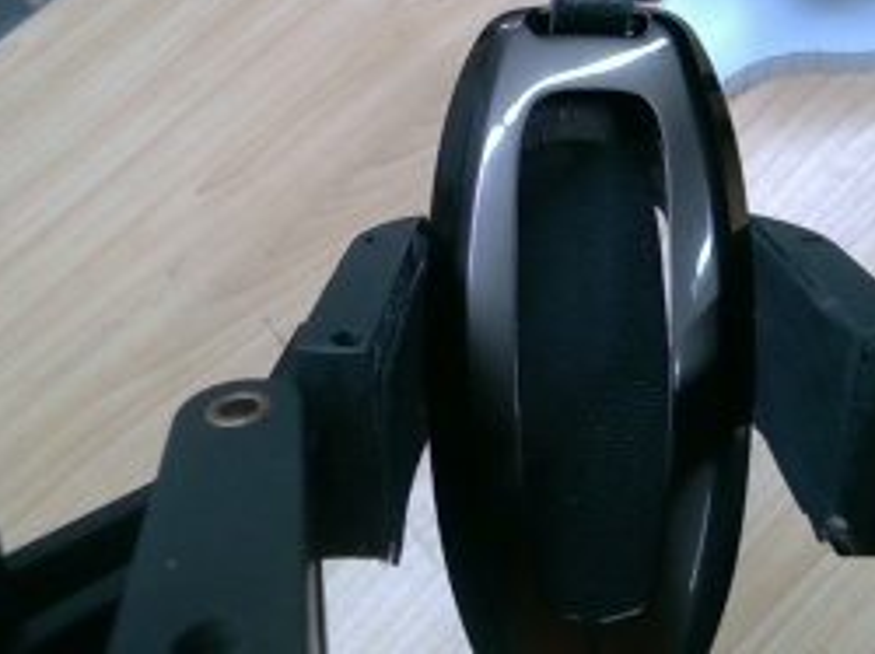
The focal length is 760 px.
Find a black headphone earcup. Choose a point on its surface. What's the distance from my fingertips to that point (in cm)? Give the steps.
Where the fingertips would meet: pixel (572, 285), depth ≈ 11.4 cm
Black headphone earcup: pixel (589, 340), depth ≈ 9.4 cm
Forward = object depth − fingertip depth = 9.4 − 11.4 = -2.0 cm
Right of the fingertips ≈ 0.1 cm
Down from the fingertips ≈ 0.6 cm
Distance = √(forward² + right² + down²) = √((-2.0)² + 0.1² + 0.6²) = 2.1 cm
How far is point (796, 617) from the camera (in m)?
0.255
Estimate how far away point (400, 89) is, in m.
0.371
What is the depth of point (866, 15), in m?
0.324
